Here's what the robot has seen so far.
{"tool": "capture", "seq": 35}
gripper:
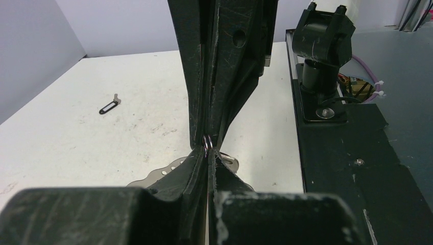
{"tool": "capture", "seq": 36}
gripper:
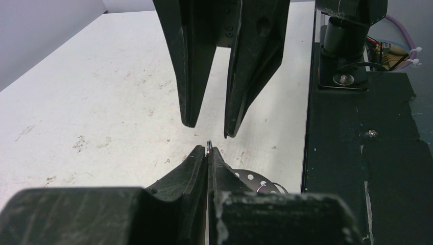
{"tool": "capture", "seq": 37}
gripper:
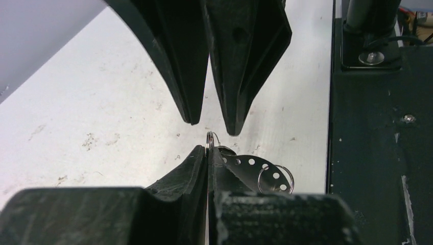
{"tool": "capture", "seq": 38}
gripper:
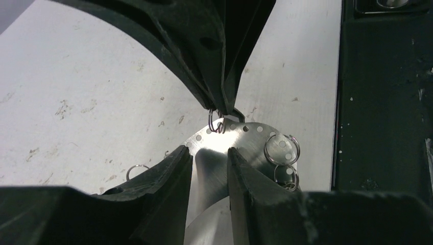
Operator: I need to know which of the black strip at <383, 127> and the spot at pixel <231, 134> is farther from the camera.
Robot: the black strip at <383, 127>
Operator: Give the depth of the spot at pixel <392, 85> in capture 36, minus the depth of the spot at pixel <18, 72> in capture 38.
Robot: -7.0 cm
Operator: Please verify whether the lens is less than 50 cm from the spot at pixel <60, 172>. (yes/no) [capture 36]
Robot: yes
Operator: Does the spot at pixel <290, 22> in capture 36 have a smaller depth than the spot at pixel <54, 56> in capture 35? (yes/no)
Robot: yes
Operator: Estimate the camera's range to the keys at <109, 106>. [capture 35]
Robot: 52.6 cm
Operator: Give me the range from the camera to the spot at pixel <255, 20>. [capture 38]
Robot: 12.0 cm
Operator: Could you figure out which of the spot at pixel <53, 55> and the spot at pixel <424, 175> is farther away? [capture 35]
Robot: the spot at pixel <53, 55>
